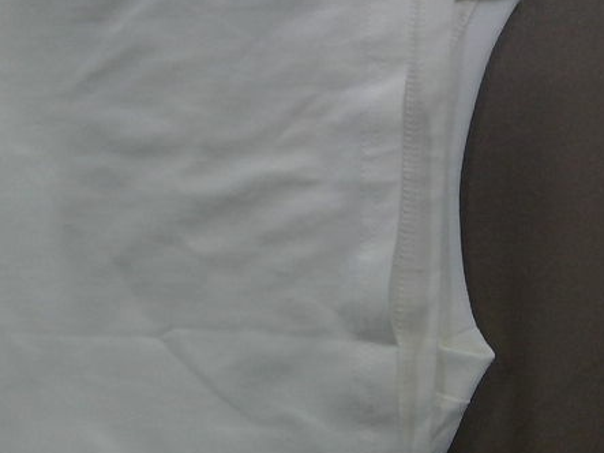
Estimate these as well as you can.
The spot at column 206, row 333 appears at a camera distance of 29.4 cm.
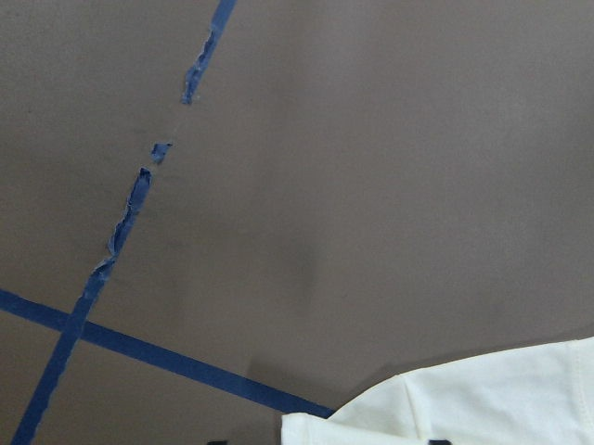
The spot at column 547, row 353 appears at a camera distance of 24.7 cm.
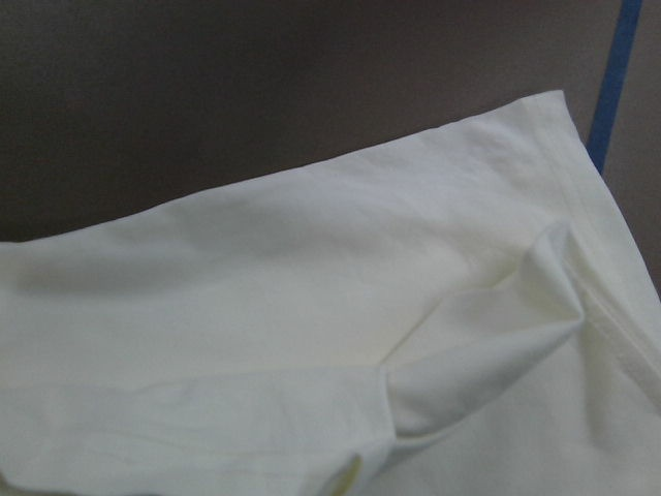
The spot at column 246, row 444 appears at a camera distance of 17.5 cm.
